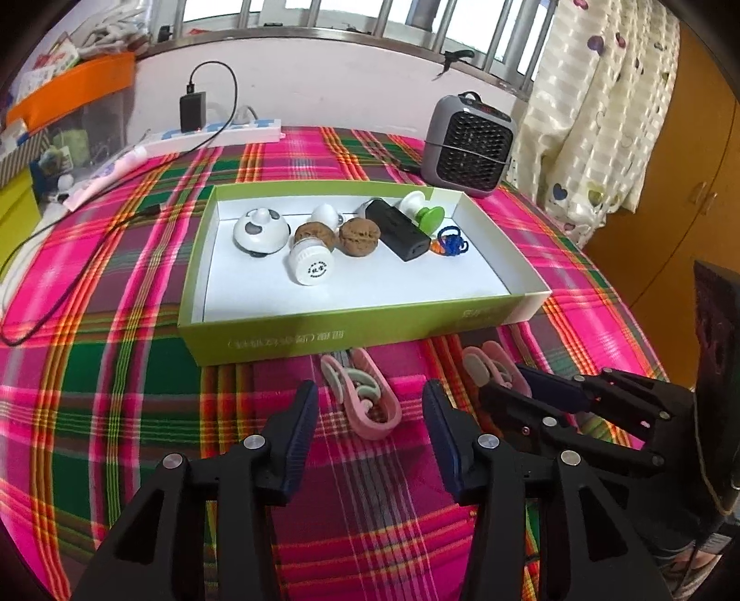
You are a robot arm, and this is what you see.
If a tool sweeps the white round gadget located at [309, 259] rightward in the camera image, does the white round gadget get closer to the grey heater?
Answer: yes
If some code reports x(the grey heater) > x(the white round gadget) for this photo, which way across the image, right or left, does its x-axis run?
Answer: right
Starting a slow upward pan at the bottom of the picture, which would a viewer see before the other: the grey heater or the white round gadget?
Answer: the white round gadget
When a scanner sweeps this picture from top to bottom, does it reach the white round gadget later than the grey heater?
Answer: yes
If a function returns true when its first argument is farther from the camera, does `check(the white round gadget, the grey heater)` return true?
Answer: no
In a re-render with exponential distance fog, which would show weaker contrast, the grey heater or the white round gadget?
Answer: the grey heater
